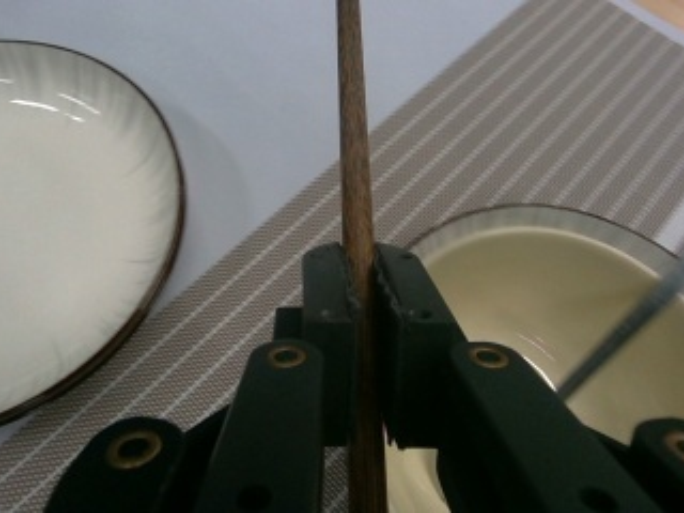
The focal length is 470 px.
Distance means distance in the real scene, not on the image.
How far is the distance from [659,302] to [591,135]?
15.2 cm

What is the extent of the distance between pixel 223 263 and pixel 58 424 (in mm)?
98

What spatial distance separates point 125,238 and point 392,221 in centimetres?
13.1

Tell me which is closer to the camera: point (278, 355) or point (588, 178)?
point (278, 355)

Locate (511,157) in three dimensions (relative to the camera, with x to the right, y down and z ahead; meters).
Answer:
(0.096, -0.056, 0.269)

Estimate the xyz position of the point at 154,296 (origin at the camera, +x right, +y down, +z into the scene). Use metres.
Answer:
(-0.073, 0.015, 0.178)

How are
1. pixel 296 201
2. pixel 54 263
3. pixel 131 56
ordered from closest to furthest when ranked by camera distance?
pixel 54 263 → pixel 296 201 → pixel 131 56

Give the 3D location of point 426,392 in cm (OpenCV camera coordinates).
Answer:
(1.4, 2.3, 7.9)

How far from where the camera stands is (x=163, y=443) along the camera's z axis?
55mm

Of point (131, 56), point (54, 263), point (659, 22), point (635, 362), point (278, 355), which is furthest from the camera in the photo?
point (659, 22)

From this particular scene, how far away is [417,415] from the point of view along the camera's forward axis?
0.080 m

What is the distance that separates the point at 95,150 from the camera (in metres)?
0.222

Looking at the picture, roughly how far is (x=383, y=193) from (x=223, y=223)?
0.086 metres

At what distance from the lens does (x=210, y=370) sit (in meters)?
0.204

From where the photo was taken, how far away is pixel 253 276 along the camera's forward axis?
0.734 ft

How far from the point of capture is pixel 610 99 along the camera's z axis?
295 mm

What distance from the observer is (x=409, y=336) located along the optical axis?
7.6cm

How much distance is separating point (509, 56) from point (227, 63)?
0.580 feet

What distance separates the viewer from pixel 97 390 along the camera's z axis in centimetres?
19.5

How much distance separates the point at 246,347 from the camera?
0.690 ft

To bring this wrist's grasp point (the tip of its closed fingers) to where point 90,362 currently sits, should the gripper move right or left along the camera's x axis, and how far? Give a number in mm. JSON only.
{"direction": "left", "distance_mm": 93}

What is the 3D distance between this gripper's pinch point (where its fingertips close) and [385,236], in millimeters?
130

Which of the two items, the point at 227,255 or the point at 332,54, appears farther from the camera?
the point at 332,54

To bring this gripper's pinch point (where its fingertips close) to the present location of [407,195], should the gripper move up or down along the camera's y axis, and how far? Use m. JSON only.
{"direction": "up", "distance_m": 0.039}

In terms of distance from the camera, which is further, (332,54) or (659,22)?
(659,22)

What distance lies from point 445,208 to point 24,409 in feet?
0.678

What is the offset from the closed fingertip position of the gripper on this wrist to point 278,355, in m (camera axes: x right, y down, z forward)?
(-0.012, 0.009, -0.041)
